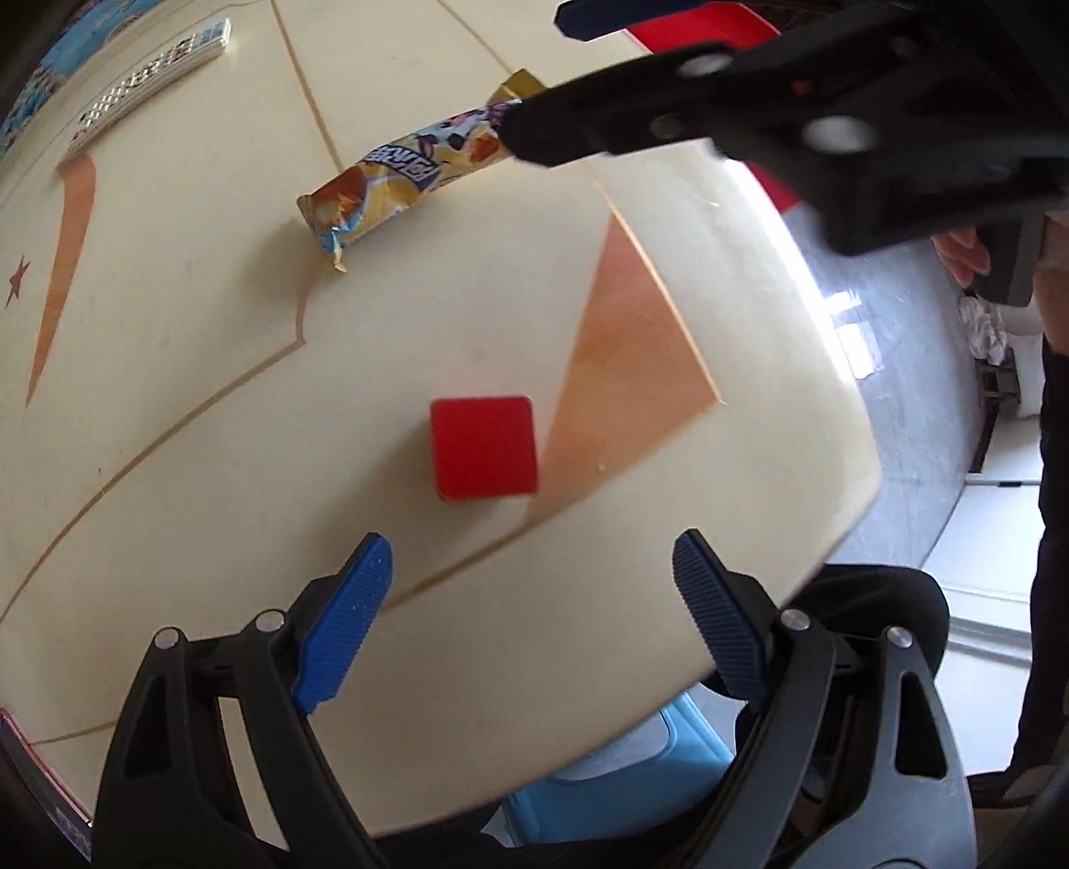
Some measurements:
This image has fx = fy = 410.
### Edge to edge, how wide is the red cube at (x=485, y=448)? Tell me briefly.
Looks like 2.9cm.

